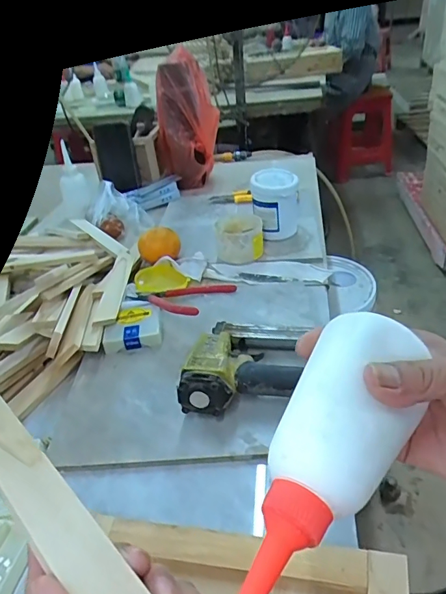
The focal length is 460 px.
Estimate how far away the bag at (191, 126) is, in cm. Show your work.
Opposite edges: (182, 45), (186, 189)
Physical size ≈ 31.1 cm
Apparent size = √((186 - 182)² + (189 - 45)²) = 144 px
Depth = focal length · physical size / apparent size = 460 · 31.1 / 144 = 99.3 cm
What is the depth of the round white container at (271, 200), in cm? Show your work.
Opposite edges: (274, 167), (274, 241)
Physical size ≈ 12.6 cm
Apparent size = 241 - 167 = 74 px
Depth = focal length · physical size / apparent size = 460 · 12.6 / 74 = 78.3 cm
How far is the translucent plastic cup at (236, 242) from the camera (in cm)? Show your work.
Opposite edges: (239, 214), (239, 264)
Physical size ≈ 8.3 cm
Apparent size = 264 - 214 = 50 px
Depth = focal length · physical size / apparent size = 460 · 8.3 / 50 = 76.4 cm
